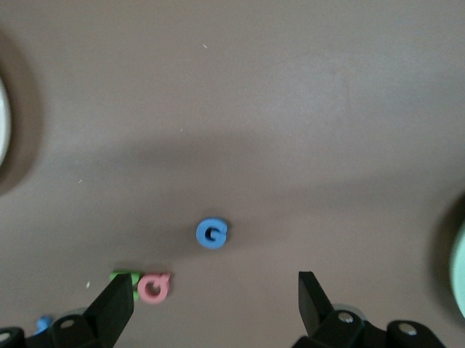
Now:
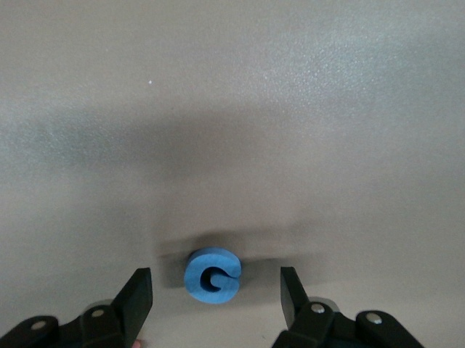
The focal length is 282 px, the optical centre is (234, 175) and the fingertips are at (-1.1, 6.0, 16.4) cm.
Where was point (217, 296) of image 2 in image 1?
[214, 243]
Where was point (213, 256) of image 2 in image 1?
[211, 221]
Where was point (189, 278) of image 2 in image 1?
[198, 234]
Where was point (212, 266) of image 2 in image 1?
[211, 227]
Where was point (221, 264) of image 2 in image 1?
[216, 226]
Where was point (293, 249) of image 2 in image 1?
[273, 217]
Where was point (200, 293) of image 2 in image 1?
[205, 242]
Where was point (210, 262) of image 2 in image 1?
[209, 224]
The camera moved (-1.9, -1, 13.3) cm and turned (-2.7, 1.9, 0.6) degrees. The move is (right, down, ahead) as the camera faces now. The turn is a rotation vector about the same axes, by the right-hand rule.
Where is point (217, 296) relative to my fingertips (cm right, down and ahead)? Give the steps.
In image 1: (214, 243)
Lens distortion: small
Corrected for the turn = (214, 243) rotated by (2.7, -1.9, -0.6) degrees = (205, 230)
Disparity in y = 230 - 296 = -66 px
Pixels from centre = 230 - 175 = 55 px
Depth = (focal length × move down - pixels from centre × move ahead) / disparity = (282 × (-1) - 55 × 13.3) / (-66) = (-282 - 731.5) / (-66) = -1013.5 / (-66) = 15.4 cm
Right of the camera = (x - centre x) × depth / focal length = (217 - 234) × 15.4 / 282 = -0.9 cm
Down from the camera = (y - centre y) × depth / focal length = (296 - 175) × 15.4 / 282 = 6.6 cm
Offset = (right, down, depth) - fingertips = (-0.9, 6.6, 15.4) - (-1.1, 6.0, 16.4) = (0.2, 0.6, -1.0) cm
Between the fingers? yes
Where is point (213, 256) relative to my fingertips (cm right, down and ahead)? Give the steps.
In image 1: (211, 221)
Lens distortion: small
Corrected for the turn = (211, 221) rotated by (2.7, -1.9, -0.6) degrees = (202, 208)
Disparity in y = 208 - 256 = -48 px
Pixels from centre = 208 - 175 = 33 px
Depth = (focal length × move down - pixels from centre × move ahead) / disparity = (282 × (-1) - 33 × 13.3) / (-48) = (-282 - 438.9) / (-48) = -720.9 / (-48) = 15.0 cm
Right of the camera = (x - centre x) × depth / focal length = (213 - 234) × 15.0 / 282 = -1.1 cm
Down from the camera = (y - centre y) × depth / focal length = (256 - 175) × 15.0 / 282 = 4.3 cm
Offset = (right, down, depth) - fingertips = (-1.1, 4.3, 15.0) - (-1.1, 6.0, 16.4) = (0.0, -1.7, -1.4) cm
Between the fingers? maybe
